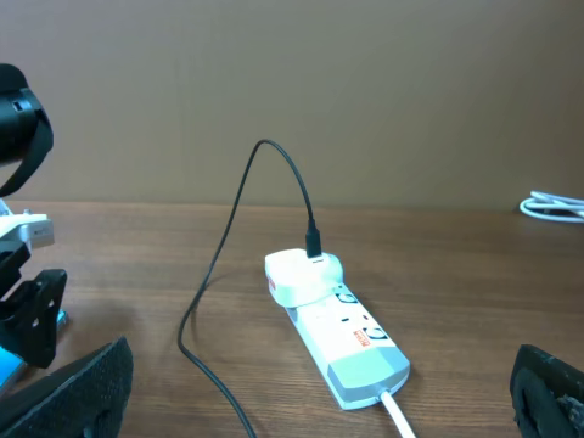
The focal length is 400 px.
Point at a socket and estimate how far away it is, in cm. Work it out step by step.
Position in the image: (338, 329)
Edges: (303, 341), (362, 304)
Apparent size = √((362 − 303)² + (341 − 304)²) = 70 px
Physical size ≈ 6.5 cm
Distance from the camera = focal length × physical size ÷ apparent size = 400 × 6.5 ÷ 70 = 37.1 cm
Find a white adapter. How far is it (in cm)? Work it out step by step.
Position in the image: (299, 275)
Edges: (303, 341), (362, 304)
Apparent size = √((362 − 303)² + (341 − 304)²) = 70 px
Physical size ≈ 6.5 cm
Distance from the camera = focal length × physical size ÷ apparent size = 400 × 6.5 ÷ 70 = 37.1 cm
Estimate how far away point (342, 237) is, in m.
0.55
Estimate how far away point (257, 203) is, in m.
0.65
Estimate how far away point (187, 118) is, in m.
0.60
